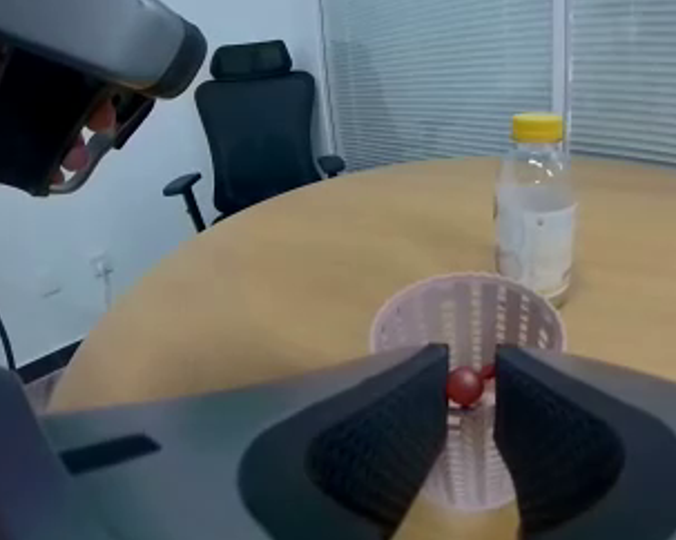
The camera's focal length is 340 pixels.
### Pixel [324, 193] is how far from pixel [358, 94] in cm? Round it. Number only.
87

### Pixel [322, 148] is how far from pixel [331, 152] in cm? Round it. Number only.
5

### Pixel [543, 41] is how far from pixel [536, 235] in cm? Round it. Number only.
73

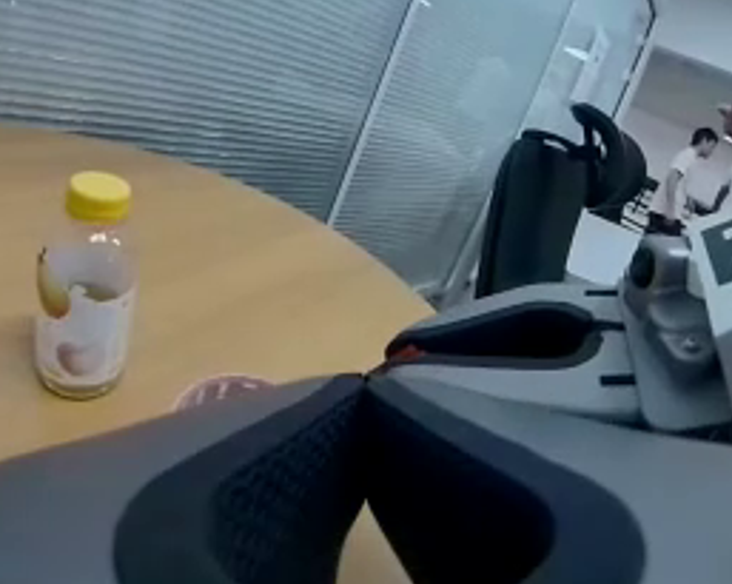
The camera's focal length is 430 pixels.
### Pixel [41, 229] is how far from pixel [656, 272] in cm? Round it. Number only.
58

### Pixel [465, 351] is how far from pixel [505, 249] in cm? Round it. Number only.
48

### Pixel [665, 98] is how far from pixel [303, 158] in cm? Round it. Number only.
404

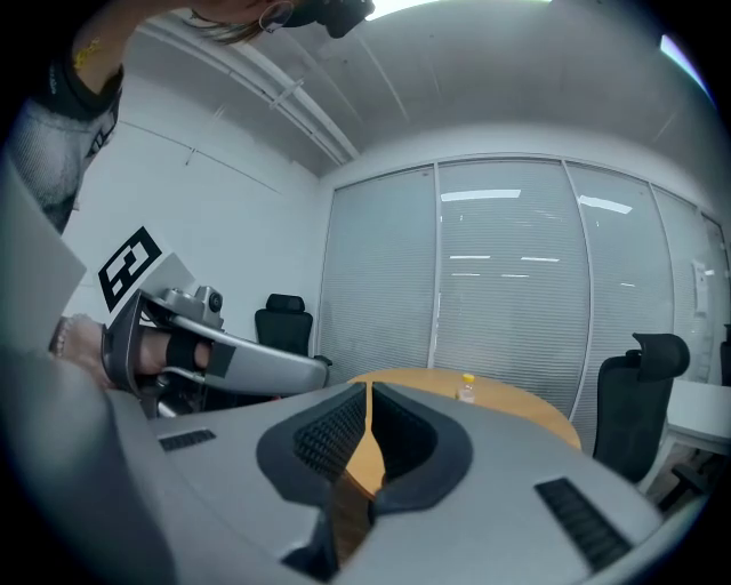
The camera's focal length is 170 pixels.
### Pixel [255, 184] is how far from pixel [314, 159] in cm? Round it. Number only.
105

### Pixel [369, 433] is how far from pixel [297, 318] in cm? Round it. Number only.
134

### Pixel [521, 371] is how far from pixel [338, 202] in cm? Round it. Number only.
223

